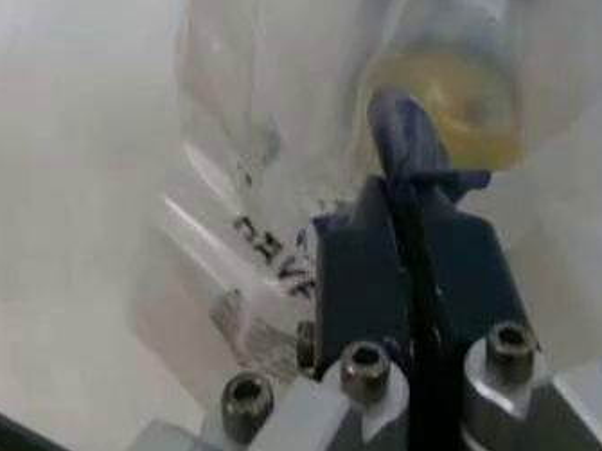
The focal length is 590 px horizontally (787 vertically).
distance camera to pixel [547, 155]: 39.4 cm
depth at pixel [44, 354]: 70.7 cm
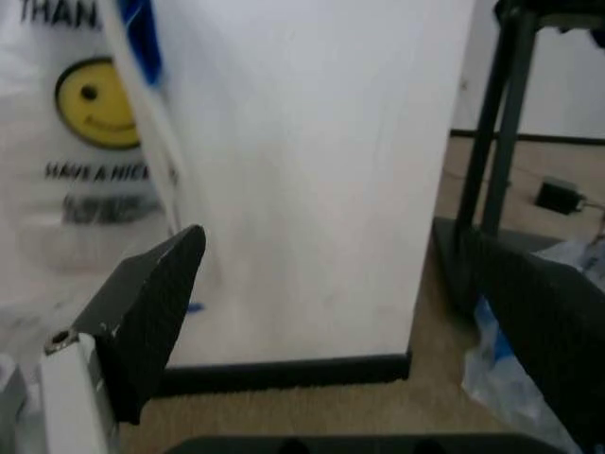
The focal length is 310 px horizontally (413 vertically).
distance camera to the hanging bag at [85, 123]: 40.5 cm
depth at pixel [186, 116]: 44.6 cm
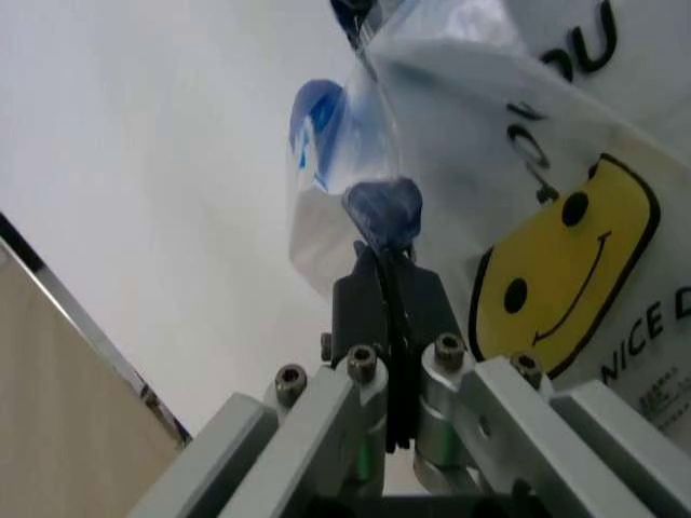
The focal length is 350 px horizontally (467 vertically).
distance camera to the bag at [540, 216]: 25.2 cm
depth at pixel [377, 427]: 8.8 cm
